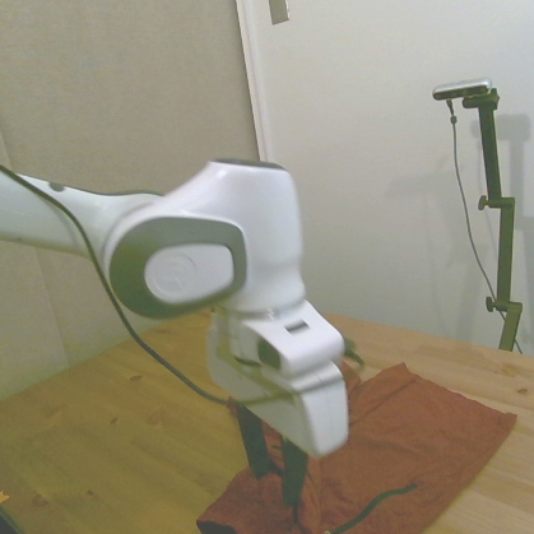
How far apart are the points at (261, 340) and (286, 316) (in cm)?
3.1
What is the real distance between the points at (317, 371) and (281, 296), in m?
0.072
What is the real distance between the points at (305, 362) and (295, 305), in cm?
5.8
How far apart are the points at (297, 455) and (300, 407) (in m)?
0.074
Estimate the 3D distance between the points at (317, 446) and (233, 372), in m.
0.137
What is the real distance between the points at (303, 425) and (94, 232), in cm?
26.1
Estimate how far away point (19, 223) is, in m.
0.433
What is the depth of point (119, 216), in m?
0.448
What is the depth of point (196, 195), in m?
0.409
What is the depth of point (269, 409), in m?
0.477
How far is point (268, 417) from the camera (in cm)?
48.1
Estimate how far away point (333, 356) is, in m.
0.425
